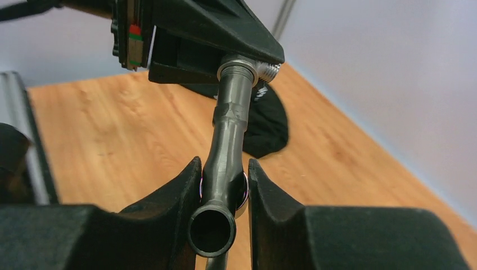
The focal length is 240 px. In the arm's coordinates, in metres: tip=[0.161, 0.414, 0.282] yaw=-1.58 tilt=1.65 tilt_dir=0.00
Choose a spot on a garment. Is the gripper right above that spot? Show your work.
Garment: at (265, 137)
Spot straight below the gripper: (226, 165)
Offset right in the picture ≈ 0.127 m
Offset up in the picture ≈ 0.268 m
Picture right, in the arm's axes = (cos(yaw), sin(yaw)) = (cos(-1.58), sin(-1.58)) = (-0.009, -1.000)
Picture up, in the arm's axes = (-sin(yaw), cos(yaw)) = (1.000, -0.009)
Move = offset right · picture right + offset up · picture up = 0.127 · (-0.009, -1.000) + 0.268 · (1.000, -0.009) = (0.267, -0.129) m
New position = tip + move = (0.161, 0.414) + (0.267, -0.129) = (0.428, 0.285) m
Length of the move = √(0.267² + (-0.129)²) = 0.297 m
Lined up (within 0.02 m)? 0.297 ≥ 0.02, so no
